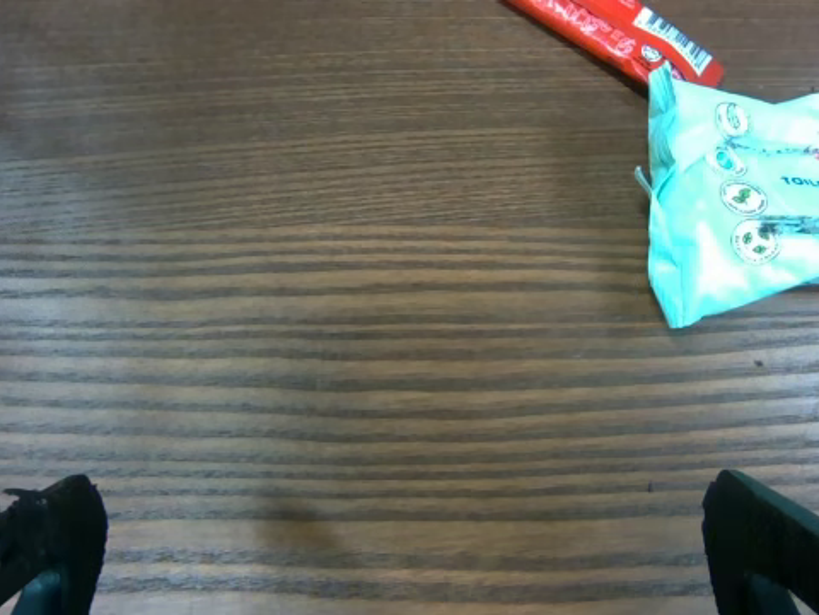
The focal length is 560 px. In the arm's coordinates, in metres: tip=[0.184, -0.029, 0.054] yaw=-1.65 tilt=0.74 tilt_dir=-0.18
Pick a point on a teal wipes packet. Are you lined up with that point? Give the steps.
Teal wipes packet: pixel (809, 185)
Going straight down, the gripper lands at: (392, 490)
Offset right in the picture ≈ 0.129 m
Offset up in the picture ≈ 0.093 m
Picture right, in the arm's axes = (cos(yaw), sin(yaw)) = (cos(-1.65), sin(-1.65)) = (-0.079, -0.997)
Picture up, in the arm's axes = (-sin(yaw), cos(yaw)) = (0.997, -0.079)
Move = offset right × picture right + offset up × picture up = 0.129 × (-0.079, -0.997) + 0.093 × (0.997, -0.079) = (0.083, -0.136) m
Goal = tip + move = (0.184, -0.029) + (0.083, -0.136) = (0.267, -0.165) m
Length of the move = √(0.083² + (-0.136)²) = 0.159 m
Lined up (within 0.02 m)? 0.159 ≥ 0.02, so no
